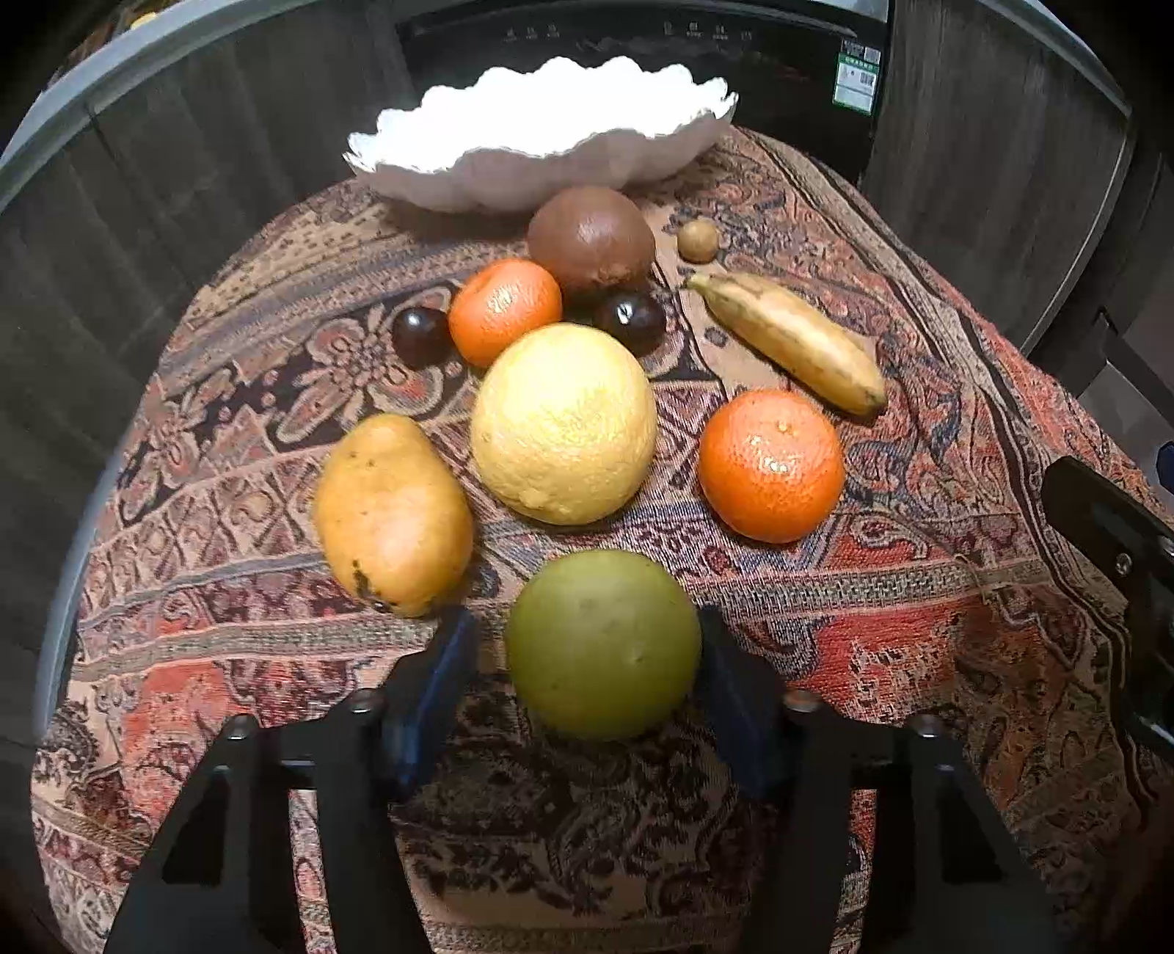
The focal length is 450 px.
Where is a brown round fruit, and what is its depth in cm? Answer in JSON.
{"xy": [591, 239], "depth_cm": 16.2}
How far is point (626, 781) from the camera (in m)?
0.107
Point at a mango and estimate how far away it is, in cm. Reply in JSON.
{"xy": [392, 514], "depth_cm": 11.4}
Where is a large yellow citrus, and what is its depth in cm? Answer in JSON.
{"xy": [563, 424], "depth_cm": 11.1}
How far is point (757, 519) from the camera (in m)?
0.118
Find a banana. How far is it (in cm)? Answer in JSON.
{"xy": [793, 340], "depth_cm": 15.2}
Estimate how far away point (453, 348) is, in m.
0.193
